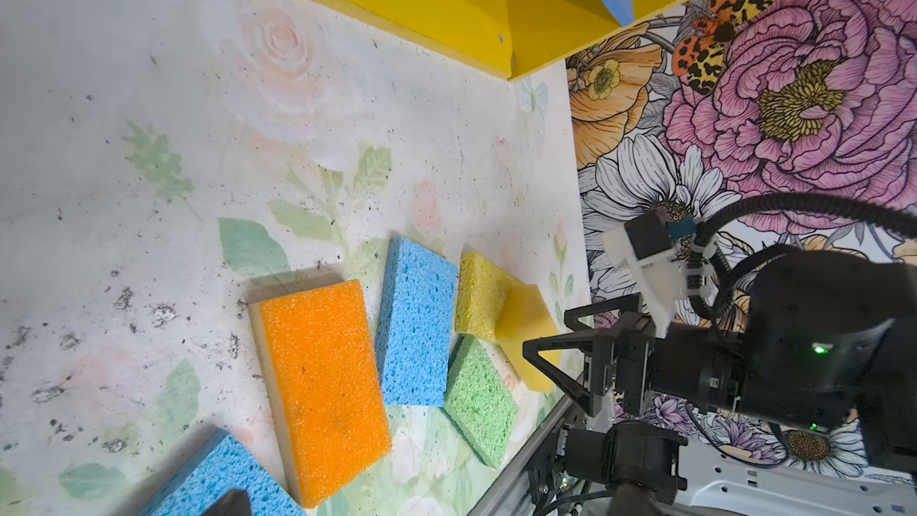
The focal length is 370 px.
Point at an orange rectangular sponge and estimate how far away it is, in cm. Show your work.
Pixel: (312, 325)
Edge pixels: (303, 292), (346, 484)
Size in the image = √((346 - 303)² + (484 - 292)²) = 197 px
True size ≈ 11.6 cm
Distance = focal length × true size / size in the image = 370 × 11.6 / 197 = 21.8 cm
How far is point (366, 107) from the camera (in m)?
0.283
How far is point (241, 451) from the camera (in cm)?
19.0
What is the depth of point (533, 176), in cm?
51.6
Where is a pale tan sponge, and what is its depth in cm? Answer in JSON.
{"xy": [524, 321], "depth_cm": 39.0}
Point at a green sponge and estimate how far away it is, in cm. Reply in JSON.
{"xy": [480, 408], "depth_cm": 35.9}
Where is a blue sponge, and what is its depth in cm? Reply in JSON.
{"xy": [418, 296], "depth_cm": 30.3}
